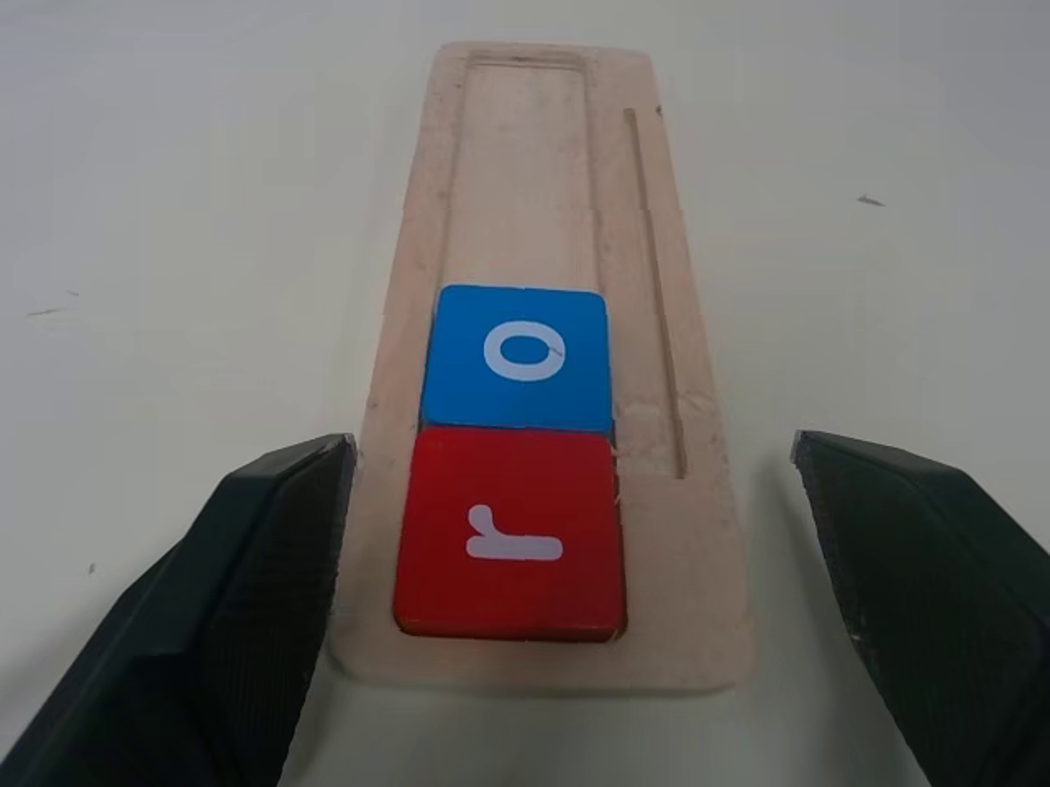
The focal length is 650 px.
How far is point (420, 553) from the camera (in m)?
0.089
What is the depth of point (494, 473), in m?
0.096
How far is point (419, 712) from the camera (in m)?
0.089
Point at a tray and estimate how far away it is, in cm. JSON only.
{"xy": [525, 215], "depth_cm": 14.1}
